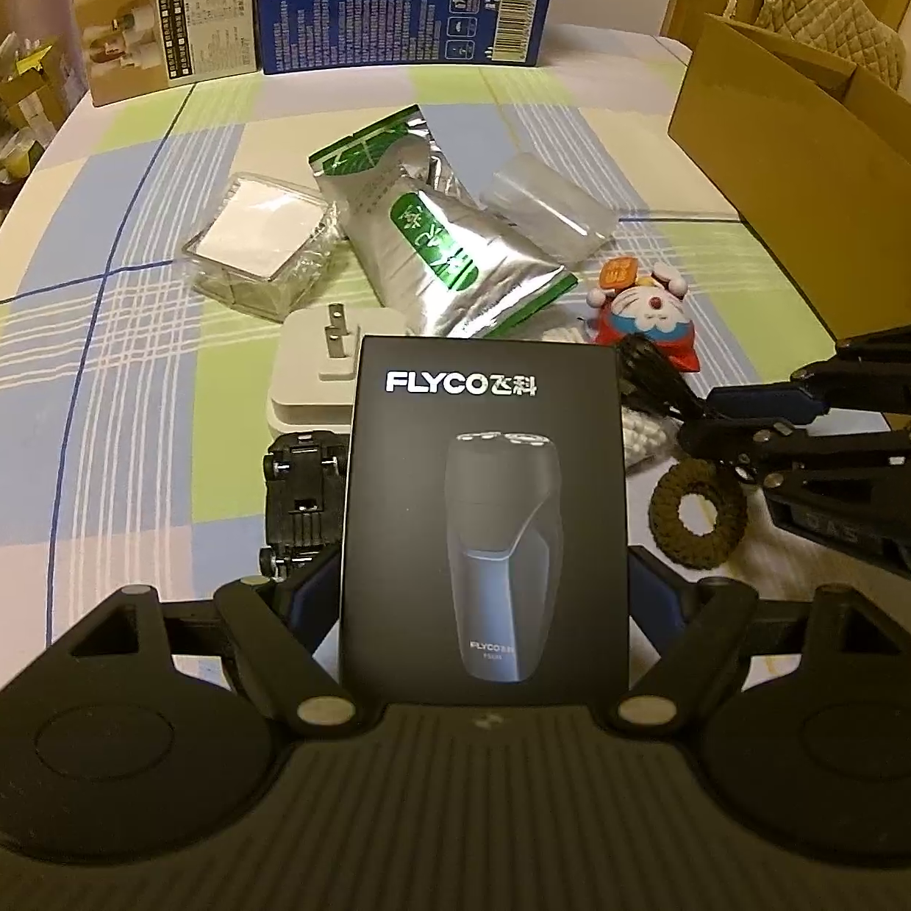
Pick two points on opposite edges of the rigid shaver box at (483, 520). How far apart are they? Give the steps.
Real size ≈ 7.4 cm
Endpoints: (345, 519), (625, 523)
Size in pixels = √((625 − 345)² + (523 − 519)²) = 280 px
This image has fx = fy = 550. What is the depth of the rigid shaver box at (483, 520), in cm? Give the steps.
Depth = focal length × real size / size in pixels = 550 × 7.4 / 280 = 14.5 cm
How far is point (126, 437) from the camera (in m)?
0.22
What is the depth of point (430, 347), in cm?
15.8
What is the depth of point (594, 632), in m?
0.13
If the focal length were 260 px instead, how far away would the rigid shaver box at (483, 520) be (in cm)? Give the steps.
Depth = focal length × real size / size in pixels = 260 × 7.4 / 280 = 6.9 cm
